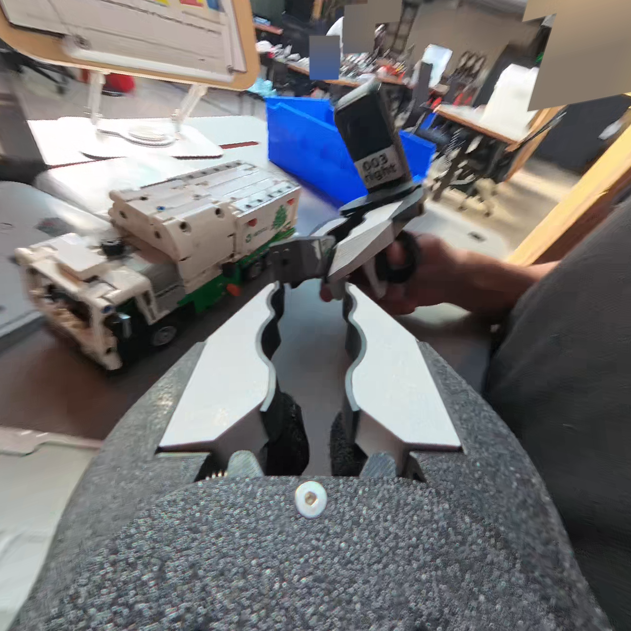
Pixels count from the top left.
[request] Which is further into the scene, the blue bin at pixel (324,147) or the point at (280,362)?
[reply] blue bin at pixel (324,147)
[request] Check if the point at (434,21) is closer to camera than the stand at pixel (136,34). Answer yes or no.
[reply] no
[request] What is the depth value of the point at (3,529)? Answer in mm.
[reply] 130
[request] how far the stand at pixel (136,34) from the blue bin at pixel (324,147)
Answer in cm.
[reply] 28.1
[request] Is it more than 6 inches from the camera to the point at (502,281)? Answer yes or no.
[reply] yes
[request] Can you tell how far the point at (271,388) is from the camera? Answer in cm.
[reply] 7.7
